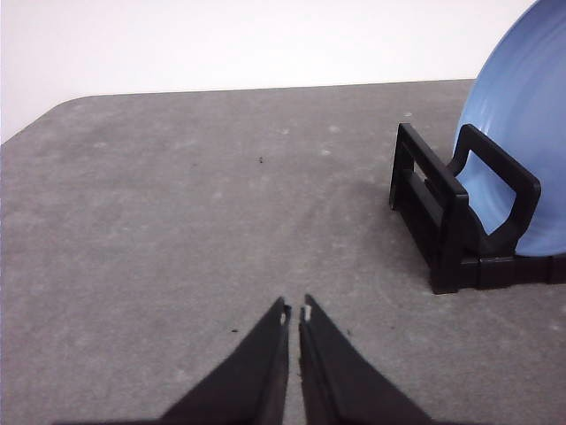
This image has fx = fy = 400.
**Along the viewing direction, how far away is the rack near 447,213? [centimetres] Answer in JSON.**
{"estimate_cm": 25}

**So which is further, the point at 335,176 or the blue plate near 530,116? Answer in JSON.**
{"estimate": "point at 335,176"}

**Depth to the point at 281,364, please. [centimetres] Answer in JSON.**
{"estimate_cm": 9}

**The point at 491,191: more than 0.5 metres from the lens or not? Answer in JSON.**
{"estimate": false}

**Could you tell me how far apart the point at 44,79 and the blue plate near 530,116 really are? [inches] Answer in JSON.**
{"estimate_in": 29}

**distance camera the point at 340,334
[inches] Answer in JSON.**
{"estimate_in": 4}

